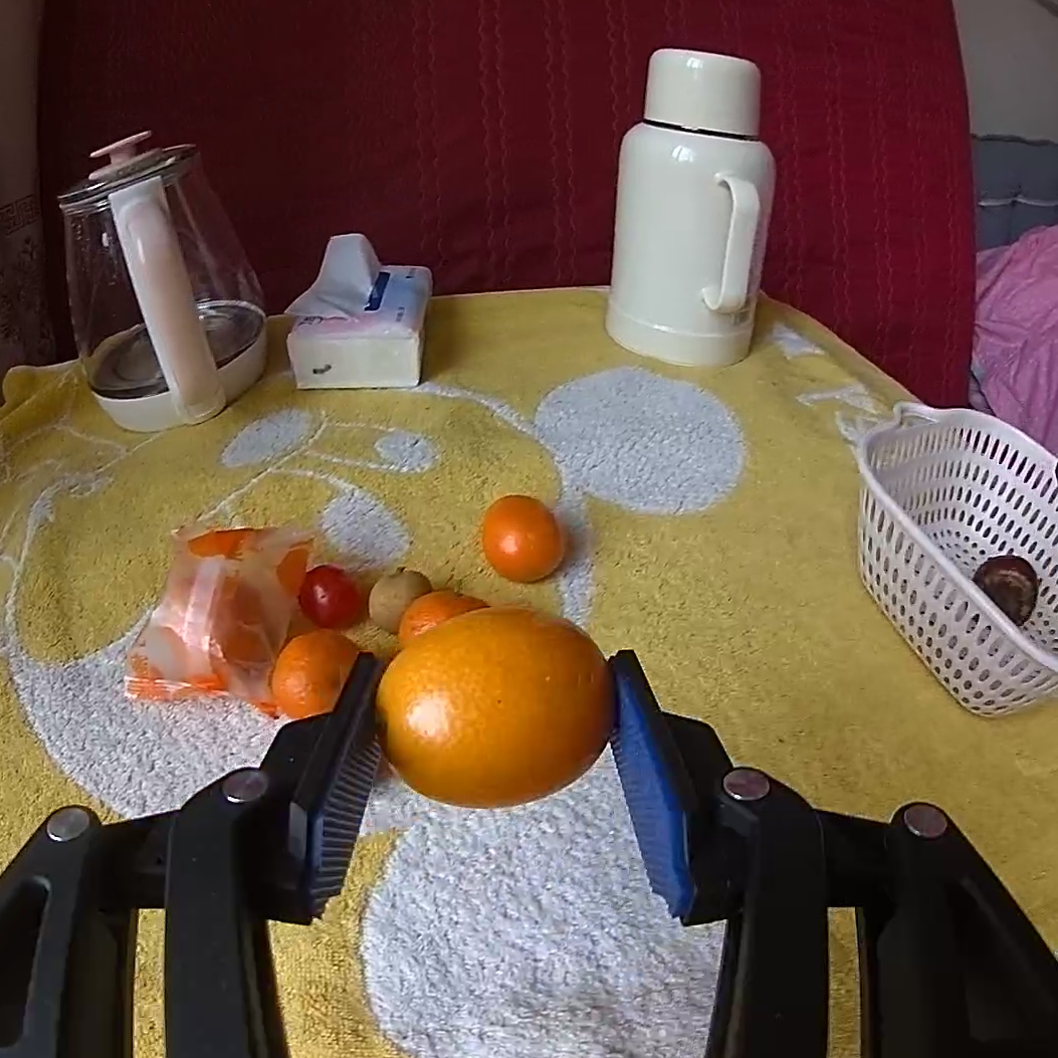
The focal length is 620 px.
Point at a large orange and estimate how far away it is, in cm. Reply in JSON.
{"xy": [492, 705], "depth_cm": 9.6}
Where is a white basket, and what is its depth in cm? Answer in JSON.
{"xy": [962, 487], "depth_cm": 29.2}
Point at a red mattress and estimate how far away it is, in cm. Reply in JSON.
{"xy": [403, 47], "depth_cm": 73.1}
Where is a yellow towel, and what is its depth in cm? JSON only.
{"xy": [492, 987], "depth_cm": 15.1}
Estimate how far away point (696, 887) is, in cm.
6.1
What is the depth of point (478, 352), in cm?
46.7
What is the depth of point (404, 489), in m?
0.33
